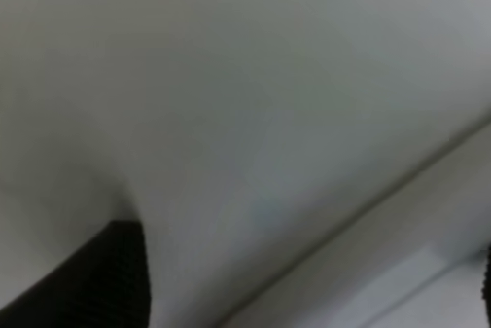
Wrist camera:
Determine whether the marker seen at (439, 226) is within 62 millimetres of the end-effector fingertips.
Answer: yes
